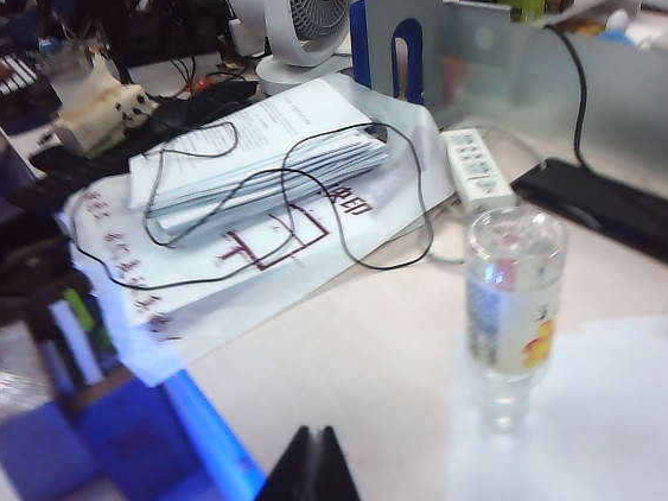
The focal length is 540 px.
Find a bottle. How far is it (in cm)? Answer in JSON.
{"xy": [515, 243], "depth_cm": 34.5}
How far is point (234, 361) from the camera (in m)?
0.547
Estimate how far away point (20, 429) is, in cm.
109.7
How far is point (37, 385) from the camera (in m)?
1.136
